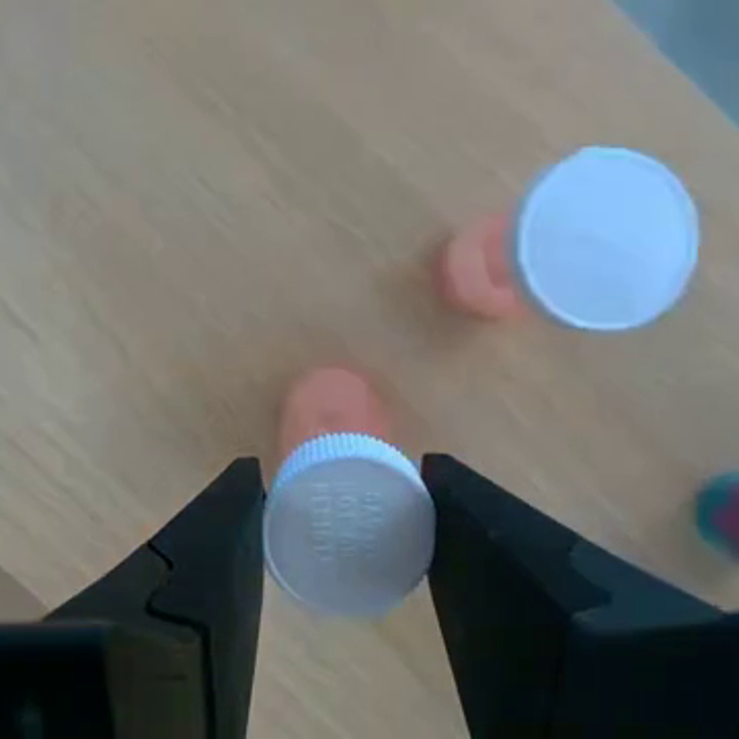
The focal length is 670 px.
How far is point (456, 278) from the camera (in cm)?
15.5
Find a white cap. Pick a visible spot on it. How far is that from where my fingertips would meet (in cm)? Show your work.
Where the fingertips would meet: at (349, 484), depth ~ 10.9 cm
White cap: at (349, 510), depth ~ 9.1 cm
Forward = object depth - fingertip depth = 9.1 - 10.9 = -1.8 cm
Right of the fingertips ~ -0.2 cm
Down from the fingertips ~ 0.0 cm
Total distance = sqrt(forward**2 + right**2 + down**2) = sqrt((-1.8)**2 + (-0.2)**2 + 0.0**2) = 1.8 cm
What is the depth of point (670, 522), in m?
0.161
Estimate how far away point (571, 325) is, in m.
0.096
